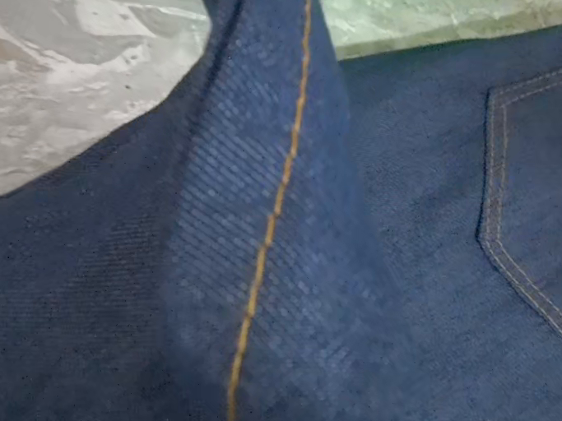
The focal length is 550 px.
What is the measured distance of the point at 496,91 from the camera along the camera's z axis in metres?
0.281

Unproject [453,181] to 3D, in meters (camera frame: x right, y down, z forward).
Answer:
(0.089, -0.014, 0.274)

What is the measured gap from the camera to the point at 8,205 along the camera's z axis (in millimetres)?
234

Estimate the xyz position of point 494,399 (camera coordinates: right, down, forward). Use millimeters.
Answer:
(103, 84, 263)

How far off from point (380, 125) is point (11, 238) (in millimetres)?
165

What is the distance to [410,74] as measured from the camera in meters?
0.273

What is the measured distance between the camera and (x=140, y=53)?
268 millimetres

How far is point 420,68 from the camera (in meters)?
0.274

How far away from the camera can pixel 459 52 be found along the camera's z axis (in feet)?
0.925

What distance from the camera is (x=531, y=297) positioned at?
10.82 inches

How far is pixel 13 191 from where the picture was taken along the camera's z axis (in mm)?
234

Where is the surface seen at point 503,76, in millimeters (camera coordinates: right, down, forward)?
(120, -68, 284)

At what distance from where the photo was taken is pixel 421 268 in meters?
0.268
